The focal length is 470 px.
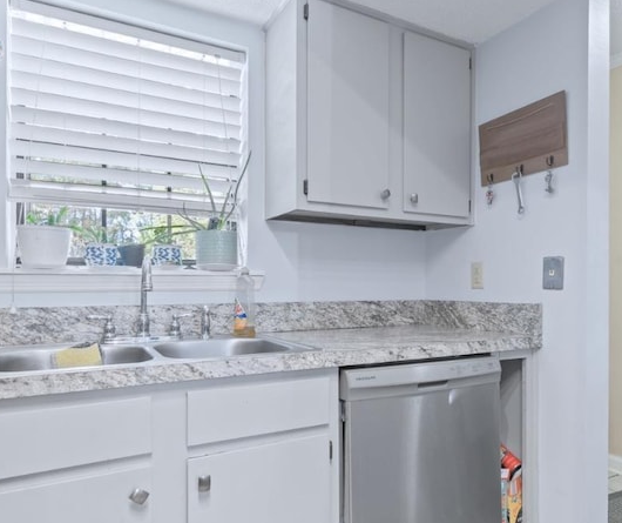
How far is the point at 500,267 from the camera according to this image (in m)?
2.00

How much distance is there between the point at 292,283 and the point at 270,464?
94 cm

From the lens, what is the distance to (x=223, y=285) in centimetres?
198

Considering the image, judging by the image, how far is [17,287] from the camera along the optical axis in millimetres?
1644

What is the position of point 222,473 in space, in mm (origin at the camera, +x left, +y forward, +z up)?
(240, 1244, -574)

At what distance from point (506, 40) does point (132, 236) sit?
6.00ft

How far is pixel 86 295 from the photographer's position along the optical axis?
175 centimetres

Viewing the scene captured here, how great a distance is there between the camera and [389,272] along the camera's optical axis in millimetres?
2374

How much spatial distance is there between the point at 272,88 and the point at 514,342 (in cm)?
143

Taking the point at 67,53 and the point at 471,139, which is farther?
the point at 471,139

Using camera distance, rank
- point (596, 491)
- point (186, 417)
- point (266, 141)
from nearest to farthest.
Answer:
point (186, 417), point (596, 491), point (266, 141)

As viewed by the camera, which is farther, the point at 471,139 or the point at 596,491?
the point at 471,139

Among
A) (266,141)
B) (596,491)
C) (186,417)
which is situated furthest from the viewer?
(266,141)

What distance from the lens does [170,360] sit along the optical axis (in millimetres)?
1270

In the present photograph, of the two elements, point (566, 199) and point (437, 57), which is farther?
point (437, 57)

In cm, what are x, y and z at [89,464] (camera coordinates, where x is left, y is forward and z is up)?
(54, 112, -49)

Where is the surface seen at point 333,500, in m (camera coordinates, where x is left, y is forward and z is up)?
(-0.07, 1.39, -0.73)

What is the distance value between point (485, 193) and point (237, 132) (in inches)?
45.3

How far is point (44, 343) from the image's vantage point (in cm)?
165

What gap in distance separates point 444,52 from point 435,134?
0.38 meters

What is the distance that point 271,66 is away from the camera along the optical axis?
6.72 feet

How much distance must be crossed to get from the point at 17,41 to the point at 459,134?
1.80 metres

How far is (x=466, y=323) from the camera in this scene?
2.15 m
